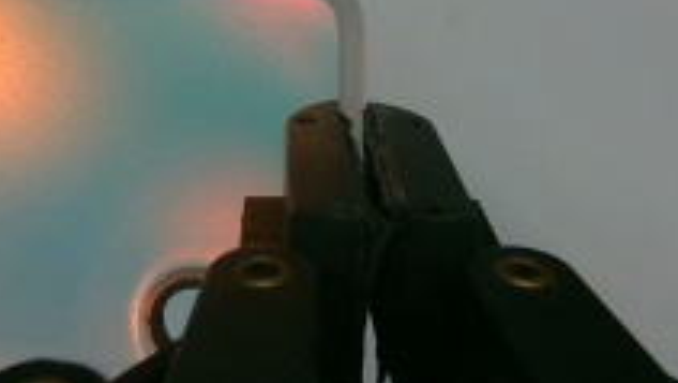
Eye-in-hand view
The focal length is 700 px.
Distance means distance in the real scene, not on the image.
(1) How much distance lies between point x=339, y=140 and point x=258, y=268, point to point? Don't use digits.
Solution: Twenty-two millimetres
(2) Can you tell how far point x=339, y=140 is from the camera? Don't use digits.
Solution: Eighty-four millimetres
(3) Could you figure out which of point x=123, y=181 and point x=258, y=268 is farther away?
Solution: Point x=123, y=181
(4) is point x=20, y=111 further away than 50 millimetres from cam
True or false?
Solution: True
(5) camera to point x=448, y=133 distance pls
Don't use digits.
Solution: Two hundred thirty-three millimetres
(6) the depth at point x=448, y=246? Don't use digits.
Solution: Seventy-five millimetres
(7) Camera-to-point x=326, y=242 range? Don't use digits.
Solution: Seventy-four millimetres
